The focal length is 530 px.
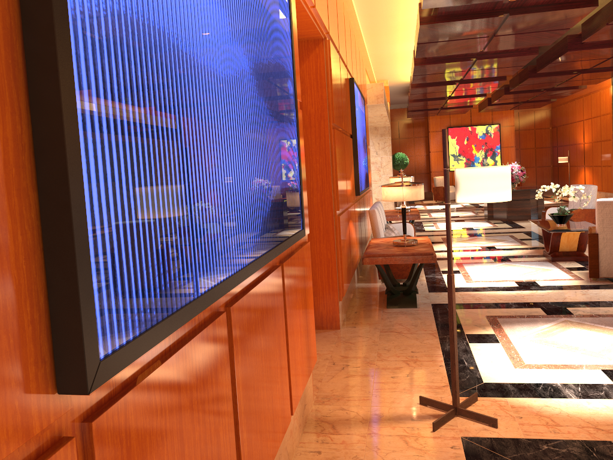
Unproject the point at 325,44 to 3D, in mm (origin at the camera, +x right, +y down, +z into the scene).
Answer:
(174, -1465, 4737)

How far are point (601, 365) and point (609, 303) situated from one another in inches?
68.9

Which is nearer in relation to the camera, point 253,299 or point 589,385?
point 253,299

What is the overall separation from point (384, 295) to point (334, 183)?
73.4 inches

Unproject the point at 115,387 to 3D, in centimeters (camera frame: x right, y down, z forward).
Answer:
(-39, 36, 108)

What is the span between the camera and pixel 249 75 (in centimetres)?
191

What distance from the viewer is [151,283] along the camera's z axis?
1097 mm

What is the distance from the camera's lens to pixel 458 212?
617 inches

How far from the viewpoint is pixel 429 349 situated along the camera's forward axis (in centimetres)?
422

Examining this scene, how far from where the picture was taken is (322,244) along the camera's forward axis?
485 centimetres

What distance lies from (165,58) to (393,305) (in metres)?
4.67

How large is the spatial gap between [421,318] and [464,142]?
17.0 metres

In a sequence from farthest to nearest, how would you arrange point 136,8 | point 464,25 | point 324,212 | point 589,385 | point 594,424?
point 464,25, point 324,212, point 589,385, point 594,424, point 136,8

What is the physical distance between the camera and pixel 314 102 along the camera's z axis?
4764 mm

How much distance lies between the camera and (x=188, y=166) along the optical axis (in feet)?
4.32

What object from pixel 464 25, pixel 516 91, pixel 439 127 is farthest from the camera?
pixel 439 127

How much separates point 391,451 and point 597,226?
4.47m

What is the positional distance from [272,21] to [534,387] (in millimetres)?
2767

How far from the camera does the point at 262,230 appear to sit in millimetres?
1983

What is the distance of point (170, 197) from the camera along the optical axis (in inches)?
47.7

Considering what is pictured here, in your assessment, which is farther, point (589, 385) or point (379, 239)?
point (379, 239)

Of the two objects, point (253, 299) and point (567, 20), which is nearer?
point (253, 299)

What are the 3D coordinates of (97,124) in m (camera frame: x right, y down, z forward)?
(-0.37, -0.15, 0.93)
